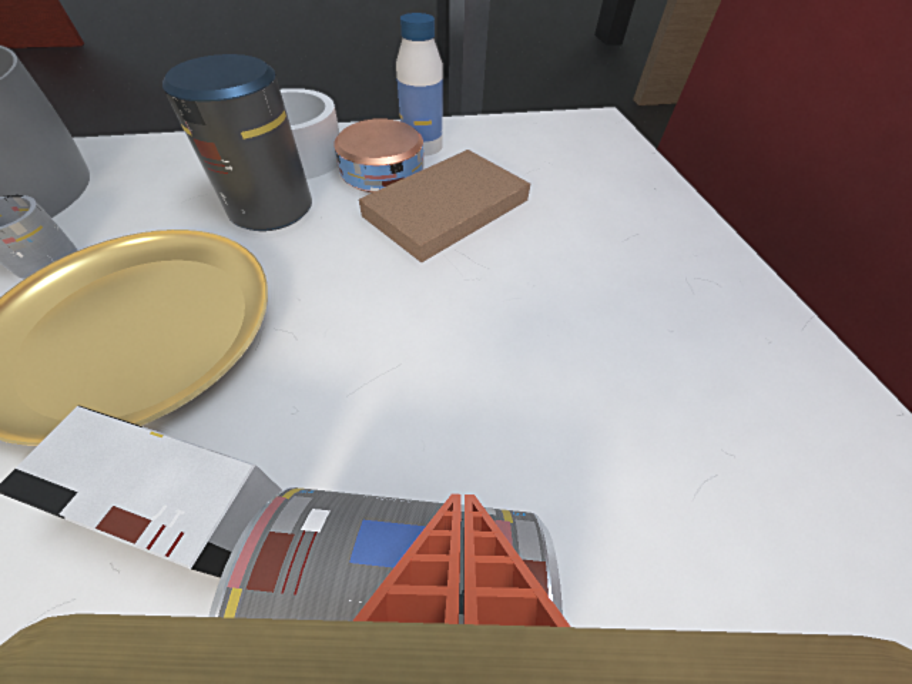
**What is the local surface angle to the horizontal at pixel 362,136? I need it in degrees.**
0

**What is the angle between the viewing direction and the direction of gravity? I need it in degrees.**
37

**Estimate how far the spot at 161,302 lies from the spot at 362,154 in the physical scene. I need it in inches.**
8.0

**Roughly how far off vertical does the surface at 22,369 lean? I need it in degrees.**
90

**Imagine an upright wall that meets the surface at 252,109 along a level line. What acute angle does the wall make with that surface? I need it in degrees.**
0

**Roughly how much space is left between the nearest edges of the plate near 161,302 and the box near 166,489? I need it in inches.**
0.3

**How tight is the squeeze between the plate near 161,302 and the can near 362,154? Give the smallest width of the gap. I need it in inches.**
4.9

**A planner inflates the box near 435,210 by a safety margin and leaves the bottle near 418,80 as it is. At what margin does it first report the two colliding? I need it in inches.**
1.6

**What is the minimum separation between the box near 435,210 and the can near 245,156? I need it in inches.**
1.9

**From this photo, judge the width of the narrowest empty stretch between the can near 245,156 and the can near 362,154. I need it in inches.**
1.4

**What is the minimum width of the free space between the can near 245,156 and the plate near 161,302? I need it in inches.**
1.1

